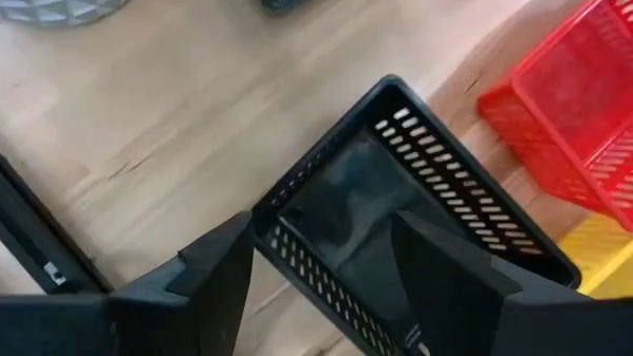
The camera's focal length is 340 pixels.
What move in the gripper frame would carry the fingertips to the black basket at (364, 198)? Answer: right: 3.6 cm, down: 4.6 cm, forward: 12.3 cm
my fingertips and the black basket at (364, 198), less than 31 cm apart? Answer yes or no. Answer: yes
